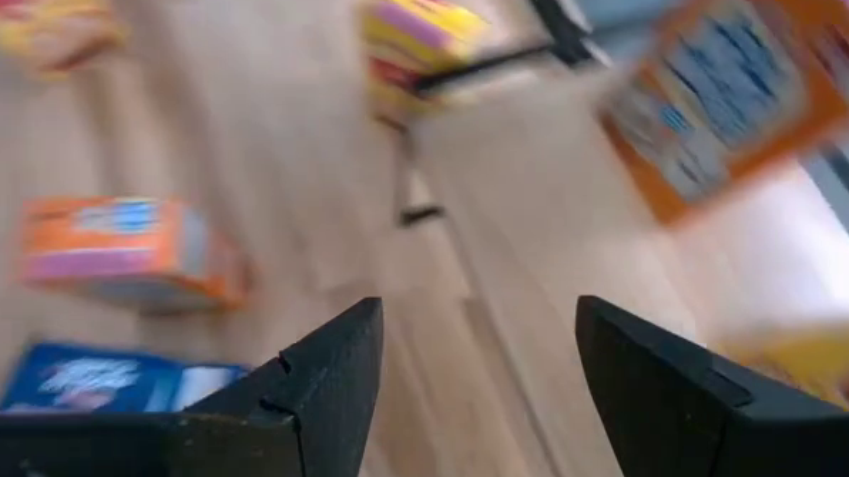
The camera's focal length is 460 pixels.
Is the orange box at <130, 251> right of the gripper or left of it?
Left.
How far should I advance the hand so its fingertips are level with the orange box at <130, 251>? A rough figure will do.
Roughly 11 cm.
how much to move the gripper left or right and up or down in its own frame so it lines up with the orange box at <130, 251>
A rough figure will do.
16 cm left and 3 cm down.
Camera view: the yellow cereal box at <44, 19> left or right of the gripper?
Left.
